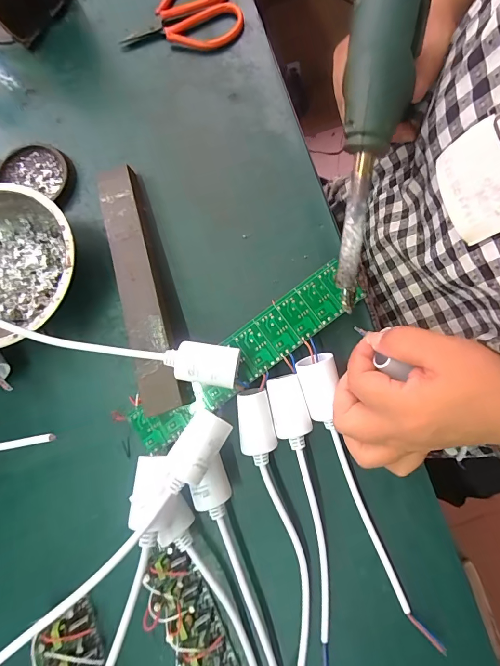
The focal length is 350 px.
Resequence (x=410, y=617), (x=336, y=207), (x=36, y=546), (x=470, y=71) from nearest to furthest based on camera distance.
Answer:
(x=470, y=71), (x=410, y=617), (x=36, y=546), (x=336, y=207)

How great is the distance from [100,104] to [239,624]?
44.7 centimetres

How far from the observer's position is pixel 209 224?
0.999 ft

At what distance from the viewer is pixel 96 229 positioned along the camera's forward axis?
1.043 feet

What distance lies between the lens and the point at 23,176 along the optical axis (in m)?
0.325

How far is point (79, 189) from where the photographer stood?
0.320 meters

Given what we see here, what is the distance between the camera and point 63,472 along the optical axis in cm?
30.7

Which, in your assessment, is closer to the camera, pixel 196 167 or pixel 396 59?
pixel 396 59

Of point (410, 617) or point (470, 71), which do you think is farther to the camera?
point (410, 617)

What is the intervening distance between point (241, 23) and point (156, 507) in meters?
0.404

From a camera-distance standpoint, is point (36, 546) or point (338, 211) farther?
point (338, 211)

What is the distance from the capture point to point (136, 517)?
0.251m

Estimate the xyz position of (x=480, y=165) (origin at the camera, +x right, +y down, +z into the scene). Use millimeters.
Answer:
(119, -88, 162)

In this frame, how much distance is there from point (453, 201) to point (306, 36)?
89.6 cm

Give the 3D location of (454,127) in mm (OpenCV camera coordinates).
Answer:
(115, -117, 174)

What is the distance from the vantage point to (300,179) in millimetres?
294

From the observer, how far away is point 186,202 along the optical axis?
309 millimetres

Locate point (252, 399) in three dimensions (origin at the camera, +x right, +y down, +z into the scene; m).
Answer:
(0.004, 0.044, 0.263)

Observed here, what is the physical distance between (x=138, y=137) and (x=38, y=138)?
0.314 ft

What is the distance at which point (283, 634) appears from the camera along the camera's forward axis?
11.06 inches

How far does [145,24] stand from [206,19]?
0.058 m

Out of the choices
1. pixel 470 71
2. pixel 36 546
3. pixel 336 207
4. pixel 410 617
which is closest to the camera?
pixel 470 71

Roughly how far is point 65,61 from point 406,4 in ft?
1.046
